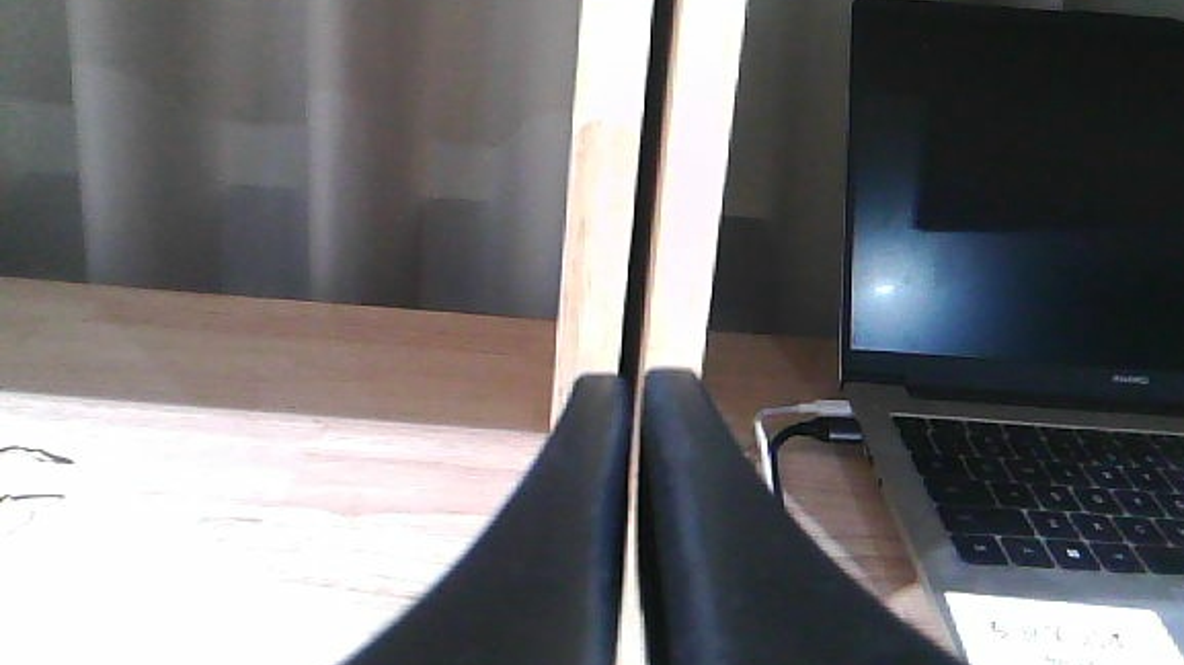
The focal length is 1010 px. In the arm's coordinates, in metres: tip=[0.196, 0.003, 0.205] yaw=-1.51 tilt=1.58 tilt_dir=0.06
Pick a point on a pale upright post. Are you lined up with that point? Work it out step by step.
Pale upright post: at (637, 48)
Spot straight below the gripper: (618, 617)
Error right in the image ≈ 0.003 m
Error up in the image ≈ 0.160 m
Image right, in the arm's axes = (cos(yaw), sin(yaw)) = (cos(-1.51), sin(-1.51)) = (0.061, -0.998)
Image up, in the arm's axes = (-sin(yaw), cos(yaw)) = (0.998, 0.061)
Move = error right × image right + error up × image up = 0.003 × (0.061, -0.998) + 0.160 × (0.998, 0.061) = (0.160, 0.007) m
Goal = tip + move = (0.196, 0.003) + (0.160, 0.007) = (0.356, 0.010) m
Length of the move = √(0.160² + 0.007²) = 0.160 m
Lined up (within 0.02 m)? 0.160 ≥ 0.02, so no
